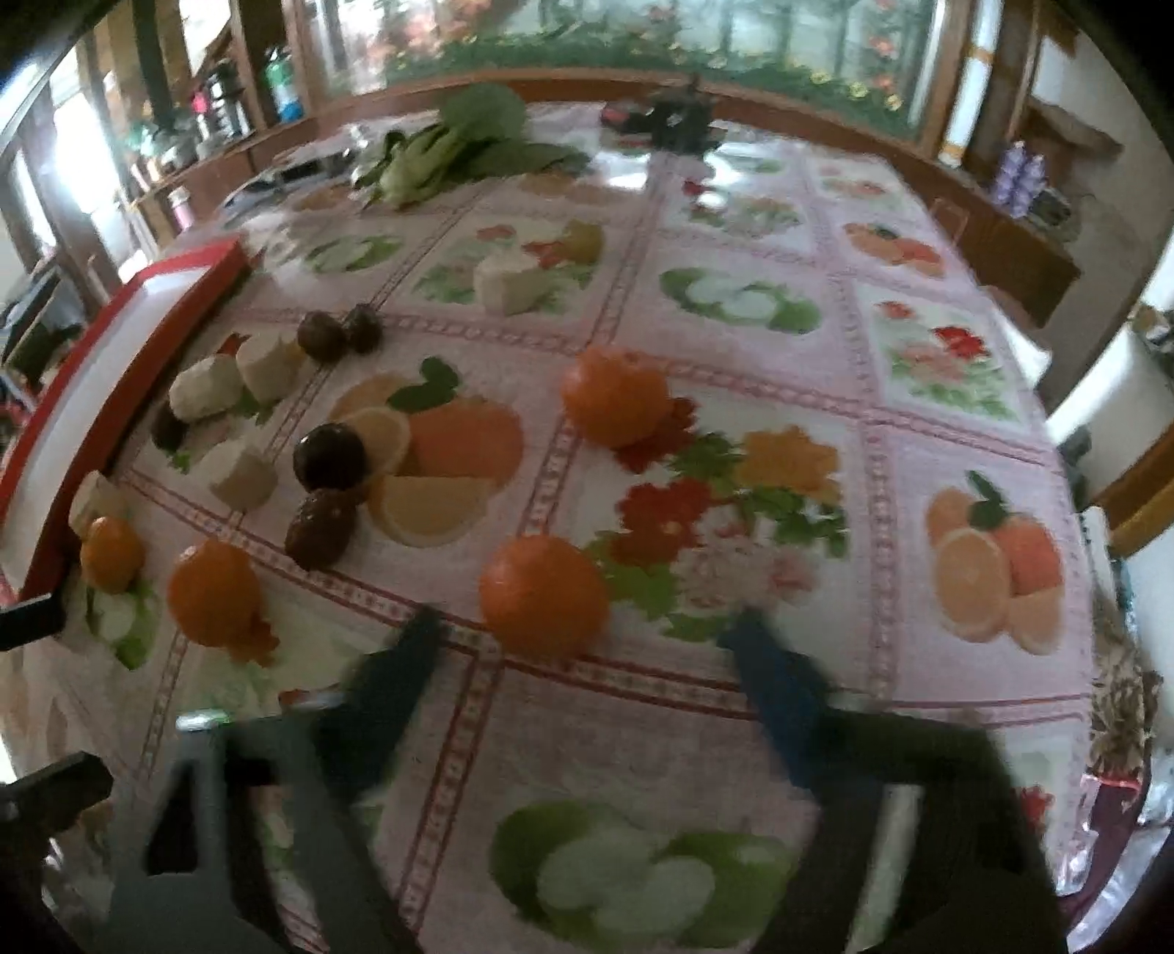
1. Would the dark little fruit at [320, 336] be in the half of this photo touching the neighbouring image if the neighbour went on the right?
No
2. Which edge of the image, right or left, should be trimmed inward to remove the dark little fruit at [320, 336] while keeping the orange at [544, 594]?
Left
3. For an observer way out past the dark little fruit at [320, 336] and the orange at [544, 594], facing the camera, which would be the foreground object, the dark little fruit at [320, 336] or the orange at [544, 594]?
The dark little fruit
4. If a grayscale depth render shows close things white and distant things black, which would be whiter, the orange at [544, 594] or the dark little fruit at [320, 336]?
The orange
